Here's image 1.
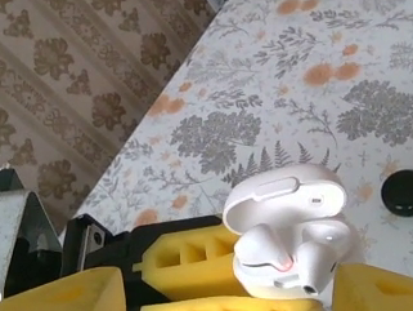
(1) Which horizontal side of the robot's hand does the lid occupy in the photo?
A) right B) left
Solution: A)
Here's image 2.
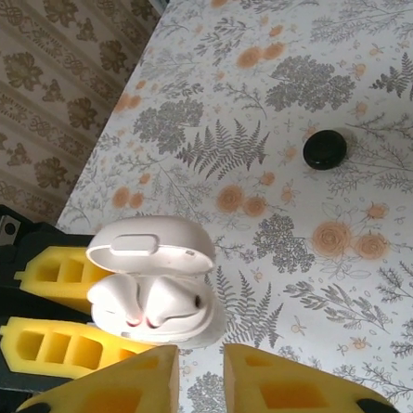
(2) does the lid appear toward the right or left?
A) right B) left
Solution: B)
